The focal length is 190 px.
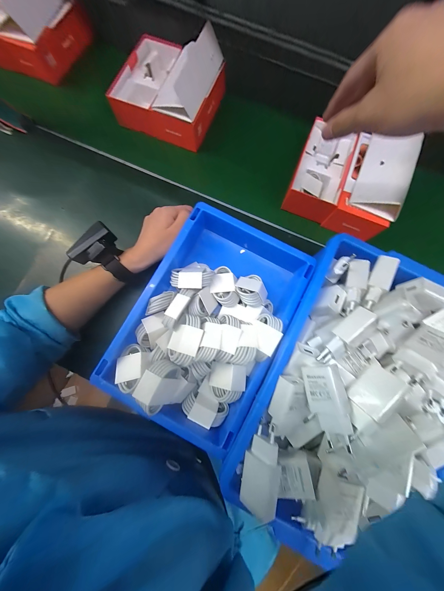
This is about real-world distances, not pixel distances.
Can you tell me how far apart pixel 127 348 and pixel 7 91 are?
67.7 centimetres

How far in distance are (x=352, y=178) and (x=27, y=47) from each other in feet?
2.302

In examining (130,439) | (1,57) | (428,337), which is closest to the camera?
(428,337)

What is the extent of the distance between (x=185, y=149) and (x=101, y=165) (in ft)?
0.579

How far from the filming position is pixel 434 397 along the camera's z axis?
0.213 meters

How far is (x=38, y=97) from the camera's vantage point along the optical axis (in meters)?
0.452

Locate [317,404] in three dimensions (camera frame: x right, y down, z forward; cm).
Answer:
(10.3, 11.7, 20.3)

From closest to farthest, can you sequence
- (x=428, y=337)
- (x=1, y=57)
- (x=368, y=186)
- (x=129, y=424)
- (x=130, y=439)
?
(x=428, y=337) < (x=130, y=439) < (x=129, y=424) < (x=368, y=186) < (x=1, y=57)

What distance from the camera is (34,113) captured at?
0.453m

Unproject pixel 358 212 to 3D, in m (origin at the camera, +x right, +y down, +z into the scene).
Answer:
(0.235, -0.144, 0.326)

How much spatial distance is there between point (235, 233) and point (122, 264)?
19.2 cm

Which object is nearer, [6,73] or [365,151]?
[365,151]

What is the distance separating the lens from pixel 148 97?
42.3cm

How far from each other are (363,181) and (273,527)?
0.513 m

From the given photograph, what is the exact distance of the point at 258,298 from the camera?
290 millimetres

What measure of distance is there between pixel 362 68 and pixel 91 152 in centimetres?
46.4

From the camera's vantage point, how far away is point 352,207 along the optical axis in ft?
1.069

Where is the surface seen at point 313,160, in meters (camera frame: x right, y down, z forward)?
(0.179, -0.266, 0.370)

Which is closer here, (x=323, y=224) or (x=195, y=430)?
(x=195, y=430)

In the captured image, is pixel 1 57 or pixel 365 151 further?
pixel 1 57

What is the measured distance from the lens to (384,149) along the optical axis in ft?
1.074

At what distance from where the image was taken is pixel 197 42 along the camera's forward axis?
1.091 feet

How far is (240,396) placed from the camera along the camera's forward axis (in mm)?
263
